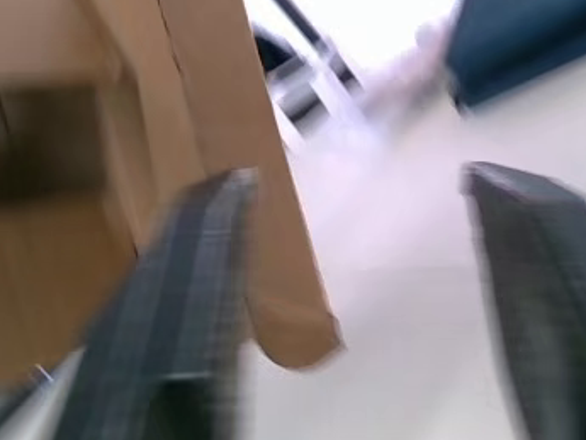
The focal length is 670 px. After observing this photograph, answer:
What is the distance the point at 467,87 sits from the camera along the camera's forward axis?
1.792 feet

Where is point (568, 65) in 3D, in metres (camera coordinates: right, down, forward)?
(0.208, -0.117, 0.487)

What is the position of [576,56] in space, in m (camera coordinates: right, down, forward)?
(0.212, -0.122, 0.481)

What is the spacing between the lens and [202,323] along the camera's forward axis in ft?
0.211

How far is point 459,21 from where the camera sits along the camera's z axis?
58.2 cm

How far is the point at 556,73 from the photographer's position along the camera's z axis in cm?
49.2

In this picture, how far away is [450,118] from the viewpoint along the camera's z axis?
584mm

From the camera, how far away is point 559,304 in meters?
0.069

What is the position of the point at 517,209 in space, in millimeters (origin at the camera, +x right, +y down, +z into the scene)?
(27, -1, 80)

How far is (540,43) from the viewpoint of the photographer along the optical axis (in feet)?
1.589

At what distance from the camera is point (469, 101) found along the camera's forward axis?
0.558 metres

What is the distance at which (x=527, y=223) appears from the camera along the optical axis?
77 mm
